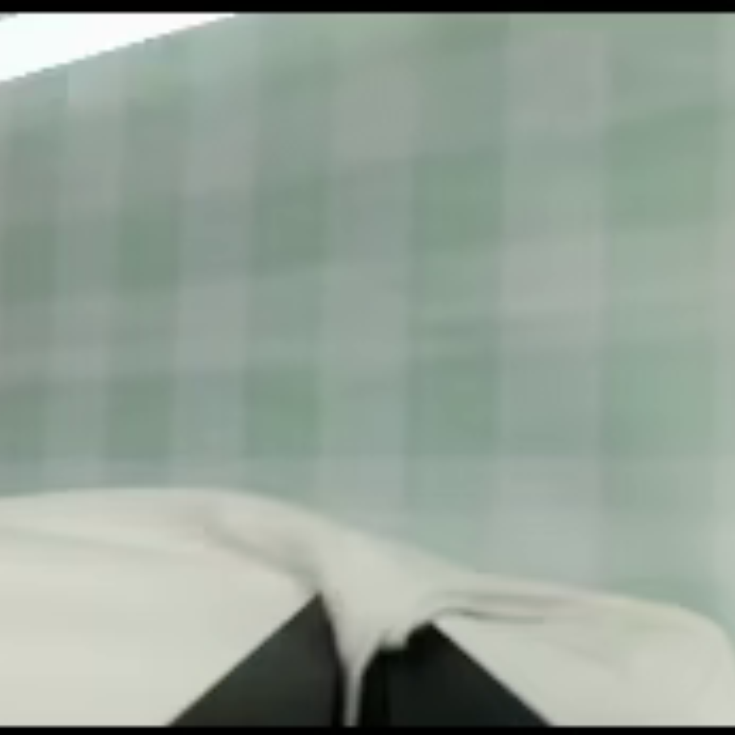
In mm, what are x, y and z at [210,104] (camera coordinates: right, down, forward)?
(-75, -126, 471)

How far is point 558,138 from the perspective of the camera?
390 mm

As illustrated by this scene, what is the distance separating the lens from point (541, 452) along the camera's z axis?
0.37 meters

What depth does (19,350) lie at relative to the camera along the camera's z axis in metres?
0.51

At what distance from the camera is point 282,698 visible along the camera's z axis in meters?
0.14

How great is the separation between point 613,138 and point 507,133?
45mm

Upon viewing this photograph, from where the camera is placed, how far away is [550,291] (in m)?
0.38

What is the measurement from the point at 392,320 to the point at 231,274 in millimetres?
88

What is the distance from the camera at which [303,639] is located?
0.522 ft

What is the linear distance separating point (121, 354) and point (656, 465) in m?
0.26

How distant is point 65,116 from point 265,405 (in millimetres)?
202

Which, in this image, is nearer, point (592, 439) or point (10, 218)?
point (592, 439)

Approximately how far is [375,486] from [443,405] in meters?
0.04

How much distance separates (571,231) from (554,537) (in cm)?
11.8

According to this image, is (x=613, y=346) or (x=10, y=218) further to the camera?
(x=10, y=218)

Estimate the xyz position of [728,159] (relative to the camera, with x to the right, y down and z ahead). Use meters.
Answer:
(0.129, -0.074, 0.357)

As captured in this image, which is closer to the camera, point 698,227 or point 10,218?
point 698,227

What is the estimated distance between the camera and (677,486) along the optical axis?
346 mm

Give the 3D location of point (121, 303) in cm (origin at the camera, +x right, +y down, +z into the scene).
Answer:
(-12.1, -3.1, 47.9)

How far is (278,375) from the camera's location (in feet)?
1.42

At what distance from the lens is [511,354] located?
384mm
